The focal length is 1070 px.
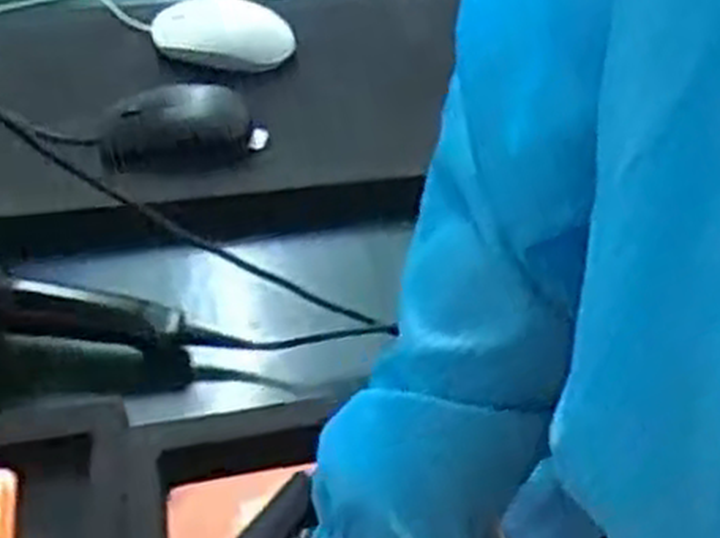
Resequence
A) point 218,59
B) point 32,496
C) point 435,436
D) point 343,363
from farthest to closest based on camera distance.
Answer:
1. point 218,59
2. point 343,363
3. point 32,496
4. point 435,436

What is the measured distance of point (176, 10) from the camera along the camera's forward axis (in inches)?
32.22

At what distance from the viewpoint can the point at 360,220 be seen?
2.612 ft

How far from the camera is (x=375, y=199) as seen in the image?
78.9 centimetres

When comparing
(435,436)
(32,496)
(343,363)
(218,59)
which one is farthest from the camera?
(218,59)

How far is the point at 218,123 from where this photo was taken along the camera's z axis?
0.78m

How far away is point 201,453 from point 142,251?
18.3 centimetres

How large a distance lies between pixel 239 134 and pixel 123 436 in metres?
0.24

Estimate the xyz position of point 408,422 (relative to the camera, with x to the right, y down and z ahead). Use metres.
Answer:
(0.020, 0.061, 0.434)

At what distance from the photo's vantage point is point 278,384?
28.65 inches

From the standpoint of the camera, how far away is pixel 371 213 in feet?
2.61

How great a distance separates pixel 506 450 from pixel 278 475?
252 millimetres

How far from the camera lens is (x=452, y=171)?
44.5 cm

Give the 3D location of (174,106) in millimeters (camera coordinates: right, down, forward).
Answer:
(-132, -117, 769)

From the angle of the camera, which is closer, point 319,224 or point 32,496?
point 32,496

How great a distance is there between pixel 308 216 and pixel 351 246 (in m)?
0.04

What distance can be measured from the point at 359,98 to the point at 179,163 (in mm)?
153

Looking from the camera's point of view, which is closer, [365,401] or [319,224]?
[365,401]

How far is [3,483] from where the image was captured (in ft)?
2.12

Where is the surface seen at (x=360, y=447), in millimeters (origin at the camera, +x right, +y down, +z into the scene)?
(1, 72, 441)

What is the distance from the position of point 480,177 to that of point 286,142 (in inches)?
15.43

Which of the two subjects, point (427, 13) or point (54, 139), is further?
point (427, 13)

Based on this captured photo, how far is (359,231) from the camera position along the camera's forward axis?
796 millimetres
